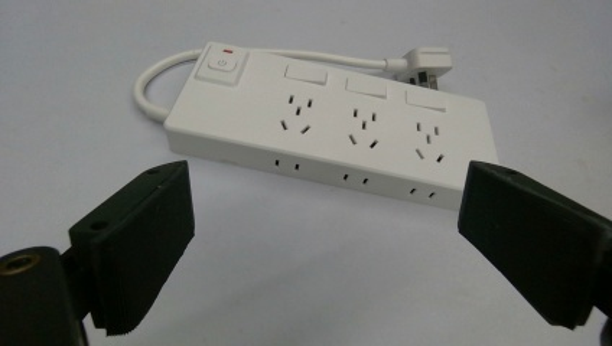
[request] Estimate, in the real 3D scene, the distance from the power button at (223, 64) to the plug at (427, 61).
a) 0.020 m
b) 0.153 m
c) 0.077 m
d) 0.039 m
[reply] b
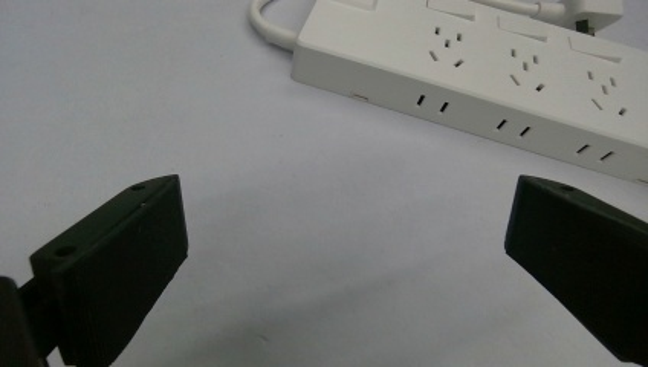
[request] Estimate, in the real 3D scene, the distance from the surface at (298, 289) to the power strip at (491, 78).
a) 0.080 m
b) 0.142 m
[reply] b
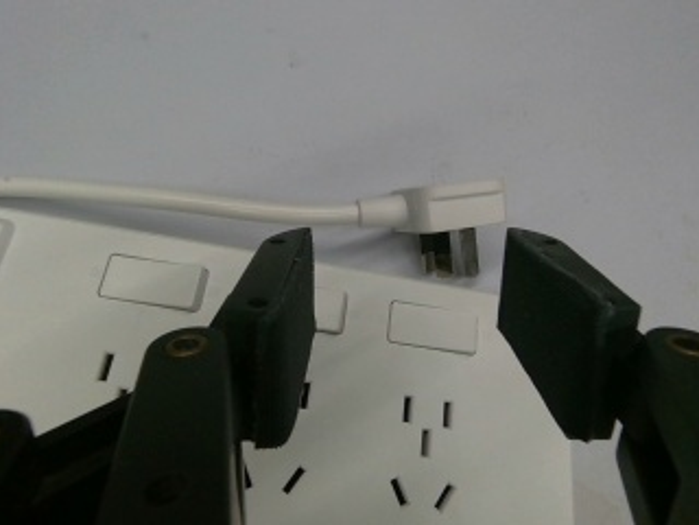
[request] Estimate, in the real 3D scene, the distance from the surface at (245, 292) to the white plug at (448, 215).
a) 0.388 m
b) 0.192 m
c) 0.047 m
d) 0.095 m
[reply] d
